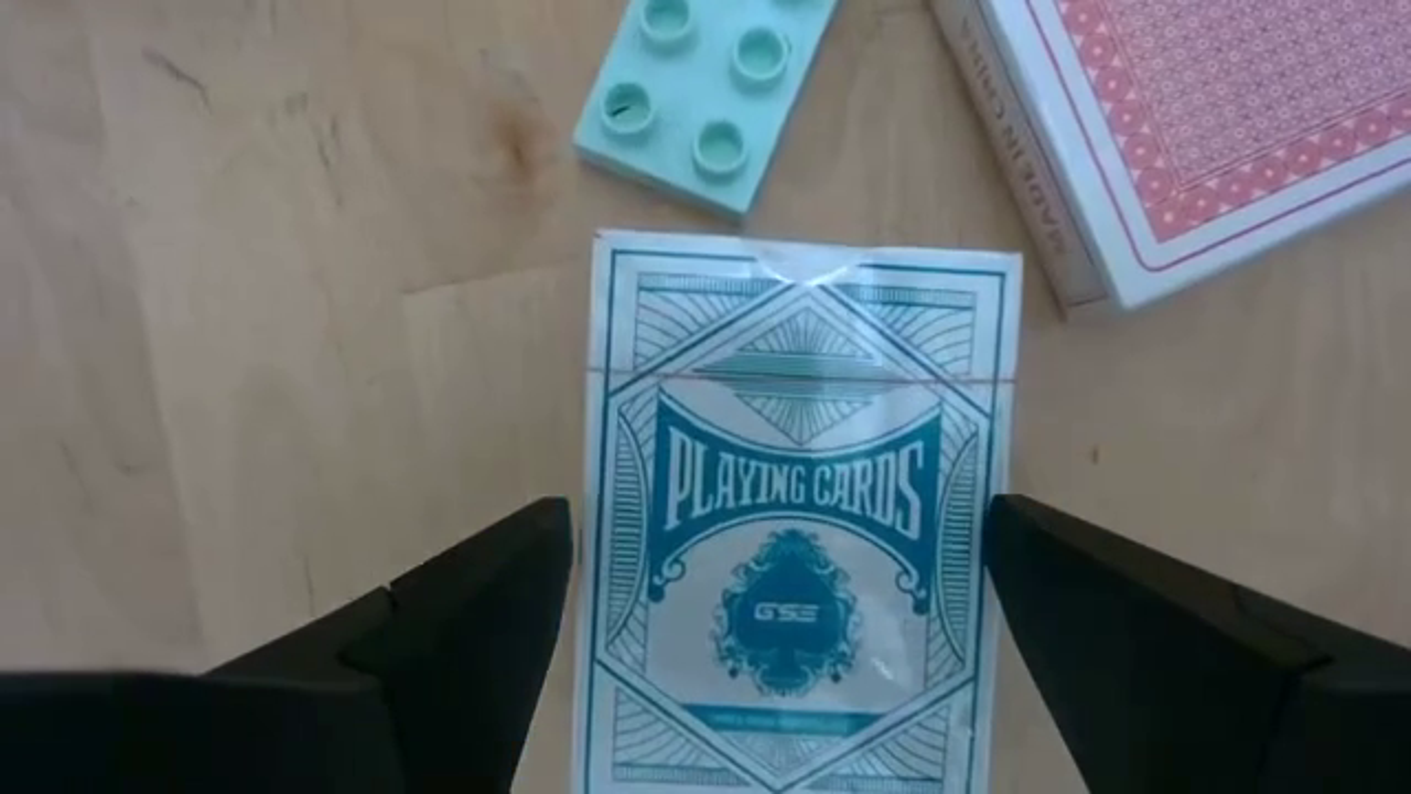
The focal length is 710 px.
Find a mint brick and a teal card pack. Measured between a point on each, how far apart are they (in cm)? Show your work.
Mint brick: at (711, 89), depth ≈ 11.3 cm
Teal card pack: at (794, 528), depth ≈ 10.2 cm
Offset in the image plane ≈ 6.9 cm
Depth offset = 11.3 - 10.2 = 1.1 cm
Straight-line distance = √(offset in the image plane² + depth offset²) = √(6.9² + 1.1²) = 7.0 cm
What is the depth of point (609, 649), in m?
0.103
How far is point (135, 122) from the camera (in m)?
0.123
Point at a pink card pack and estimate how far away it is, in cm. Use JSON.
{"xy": [1191, 122], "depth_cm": 10.8}
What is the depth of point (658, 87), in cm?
11.3
